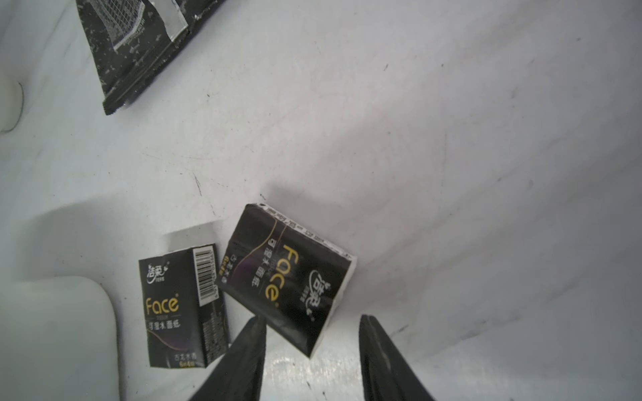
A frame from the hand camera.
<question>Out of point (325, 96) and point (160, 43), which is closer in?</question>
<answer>Point (325, 96)</answer>
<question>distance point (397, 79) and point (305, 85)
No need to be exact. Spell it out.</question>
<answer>Five centimetres</answer>
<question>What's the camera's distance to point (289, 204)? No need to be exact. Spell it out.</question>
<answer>Thirteen centimetres</answer>
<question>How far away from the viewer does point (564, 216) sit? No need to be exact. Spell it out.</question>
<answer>Nine centimetres</answer>
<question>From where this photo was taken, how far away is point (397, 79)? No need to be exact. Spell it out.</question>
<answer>Eleven centimetres</answer>
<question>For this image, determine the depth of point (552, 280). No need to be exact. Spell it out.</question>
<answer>Nine centimetres</answer>
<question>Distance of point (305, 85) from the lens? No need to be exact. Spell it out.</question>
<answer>Thirteen centimetres</answer>
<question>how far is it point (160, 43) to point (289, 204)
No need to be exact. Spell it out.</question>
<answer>Fourteen centimetres</answer>
